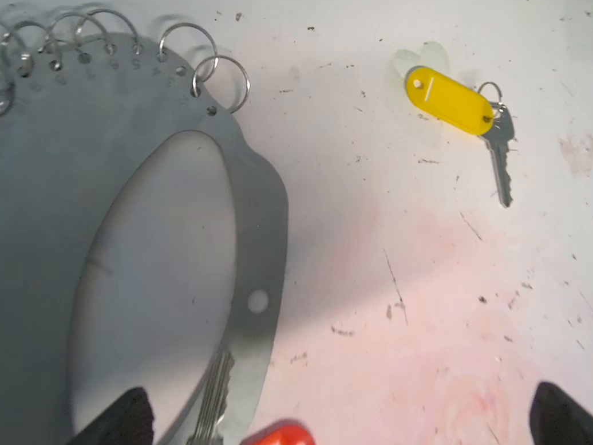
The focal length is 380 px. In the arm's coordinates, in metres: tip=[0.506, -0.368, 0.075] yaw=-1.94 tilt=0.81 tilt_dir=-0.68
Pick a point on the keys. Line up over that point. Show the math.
Keys: at (451, 101)
Going straight down, the gripper lands at: (286, 366)
Gap right in the picture ~ 0.081 m
Gap up in the picture ~ 0.114 m
Picture right, in the arm's axes = (cos(yaw), sin(yaw)) = (cos(-1.94), sin(-1.94)) = (-0.361, -0.933)
Picture up, in the arm's axes = (-sin(yaw), cos(yaw)) = (0.933, -0.361)
Move = gap right * picture right + gap up * picture up = 0.081 * (-0.361, -0.933) + 0.114 * (0.933, -0.361) = (0.077, -0.117) m
New position = tip + move = (0.506, -0.368) + (0.077, -0.117) = (0.583, -0.485) m
Distance to move = sqrt(0.077**2 + (-0.117)**2) = 0.140 m
Lined up before moving (within 0.02 m)? 0.140 >= 0.02, so no
